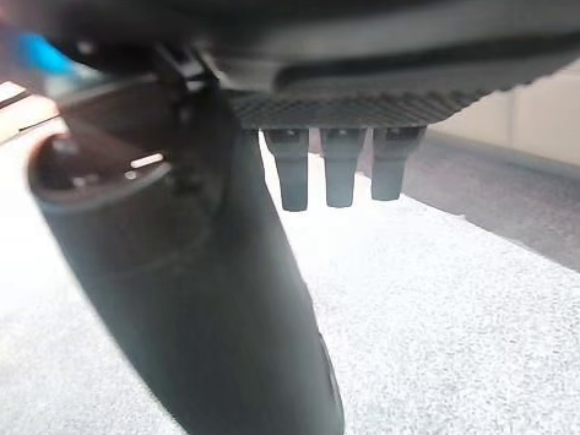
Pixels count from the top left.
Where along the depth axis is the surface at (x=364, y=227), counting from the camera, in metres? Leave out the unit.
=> 0.704
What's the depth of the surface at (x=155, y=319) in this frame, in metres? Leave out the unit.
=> 0.062
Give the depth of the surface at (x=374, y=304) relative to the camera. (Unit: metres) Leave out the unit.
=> 0.549
